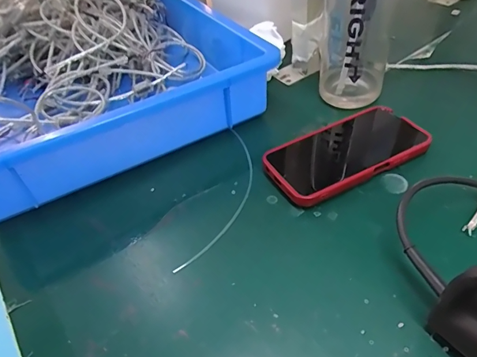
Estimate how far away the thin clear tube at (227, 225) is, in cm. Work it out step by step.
Edges: (234, 129), (175, 274)
Physical size ≈ 16.2 cm
Size in pixels = √((234 - 175)² + (274 - 129)²) = 157 px
Focal length ≈ 380 px
Depth = focal length · physical size / size in pixels = 380 · 16.2 / 157 = 39.2 cm
